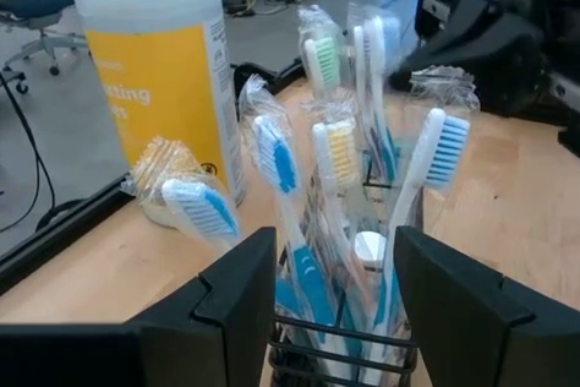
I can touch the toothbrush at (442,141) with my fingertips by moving 4.2 centimeters to the right, 1.6 centimeters up and 4.2 centimeters forward.
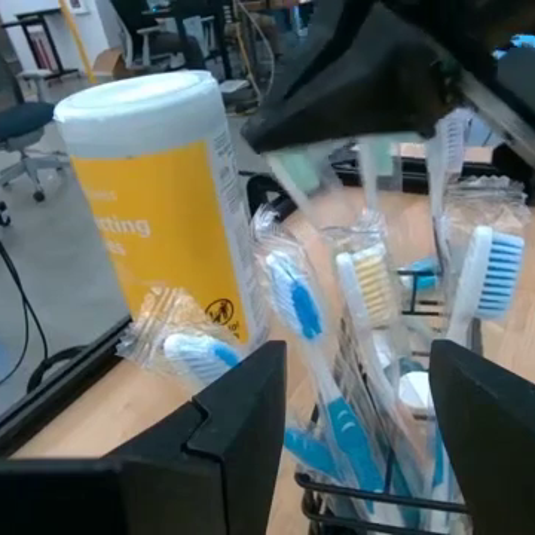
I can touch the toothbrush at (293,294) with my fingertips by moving 1.5 centimeters to the left, 0.1 centimeters up and 3.3 centimeters forward.
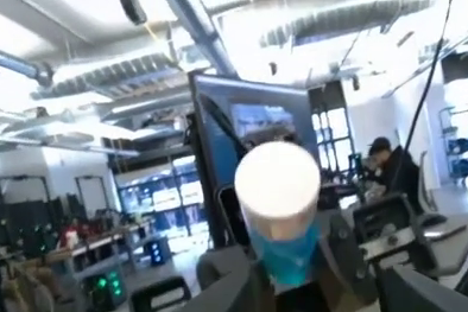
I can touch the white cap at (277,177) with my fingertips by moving 1.1 centimeters to the left, 2.8 centimeters up and 0.5 centimeters forward.
